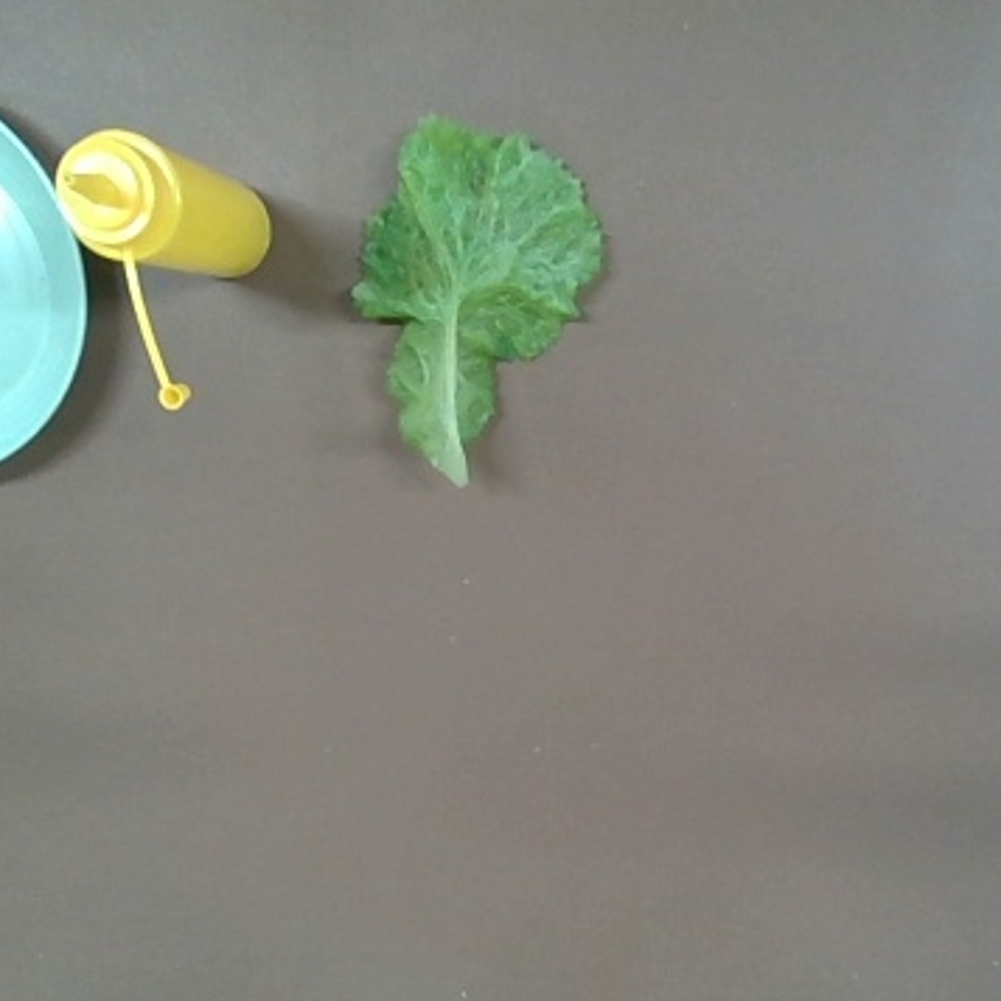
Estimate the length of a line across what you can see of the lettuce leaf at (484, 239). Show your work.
Physical span ≈ 13.6 cm
Endpoints: (387, 383), (543, 153)
Apparent span = √((543 - 387)² + (383 - 153)²) = 278 px
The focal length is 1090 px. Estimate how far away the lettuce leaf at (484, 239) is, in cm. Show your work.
Depth = focal length × physical span / apparent span = 1090 × 13.6 / 278 = 53.3 cm
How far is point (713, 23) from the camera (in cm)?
52.0
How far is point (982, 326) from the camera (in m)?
0.556
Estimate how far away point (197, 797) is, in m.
0.644
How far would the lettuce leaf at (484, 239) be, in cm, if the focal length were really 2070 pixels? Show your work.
Depth = focal length × physical span / apparent span = 2070 × 13.6 / 278 = 101.3 cm
